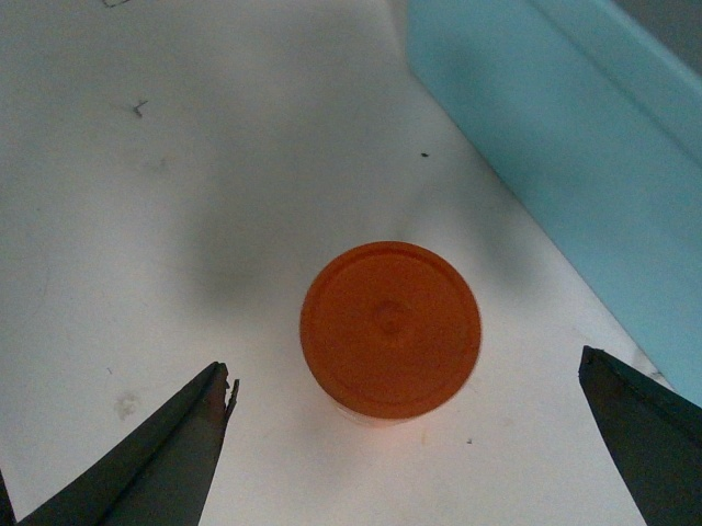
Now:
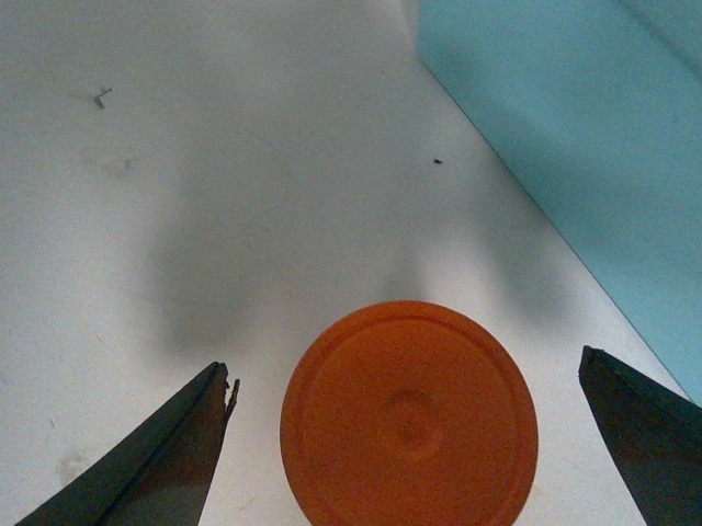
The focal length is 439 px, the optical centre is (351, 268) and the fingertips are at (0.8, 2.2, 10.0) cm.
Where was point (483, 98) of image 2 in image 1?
[473, 90]
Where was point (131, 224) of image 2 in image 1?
[166, 210]
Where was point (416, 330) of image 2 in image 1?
[397, 261]
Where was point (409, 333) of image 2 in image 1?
[393, 263]
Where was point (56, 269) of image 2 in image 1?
[106, 248]
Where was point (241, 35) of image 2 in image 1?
[253, 53]
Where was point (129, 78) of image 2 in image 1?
[162, 91]
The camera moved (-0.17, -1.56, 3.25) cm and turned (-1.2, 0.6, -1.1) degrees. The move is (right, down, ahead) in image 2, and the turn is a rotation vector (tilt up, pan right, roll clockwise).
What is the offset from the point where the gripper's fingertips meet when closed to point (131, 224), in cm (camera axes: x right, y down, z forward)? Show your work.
In image 1: (166, 210)
Lens distortion: small
With the camera's turn undone = (166, 210) rotated by (1.2, -0.6, 1.1) degrees = (161, 197)
Disparity in x = 161 - 131 = 30 px
Pixels from centre = 161 - 351 = -190 px
Depth = (focal length * move right - pixels from centre * move ahead) / disparity = (439 * (-0.17) - (-190) * 3.25) / 30 = (-74.63 - (-617.5)) / 30 = 542.87 / 30 = 18.1 cm
Right of the camera = (x - centre x) * depth / focal length = (131 - 351) * 18.1 / 439 = -9.1 cm
Down from the camera = (y - centre y) * depth / focal length = (224 - 268) * 18.1 / 439 = -1.8 cm
From the fingertips = (right, down, depth) - fingertips = (-9.1, -1.8, 18.1) - (0.8, 2.2, 10.0) = (-9.9, -4.0, 8.1) cm
Between the fingers? no
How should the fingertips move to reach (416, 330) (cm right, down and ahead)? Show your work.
In image 1: (397, 261)
Lens distortion: small
With the camera's turn undone = (397, 261) rotated by (1.2, -0.6, 1.1) degrees = (393, 253)
Disparity in y = 253 - 330 = -77 px
Pixels from centre = 253 - 268 = -15 px
Depth = (focal length * move down - pixels from centre * move ahead) / disparity = (439 * (-1.56) - (-15) * 3.25) / (-77) = (-684.84 - (-48.75)) / (-77) = -636.09 / (-77) = 8.3 cm
Right of the camera = (x - centre x) * depth / focal length = (416 - 351) * 8.3 / 439 = 1.2 cm
Down from the camera = (y - centre y) * depth / focal length = (330 - 268) * 8.3 / 439 = 1.2 cm
From the fingertips = (right, down, depth) - fingertips = (1.2, 1.2, 8.3) - (0.8, 2.2, 10.0) = (0.4, -1.0, -1.7) cm
Between the fingers? no
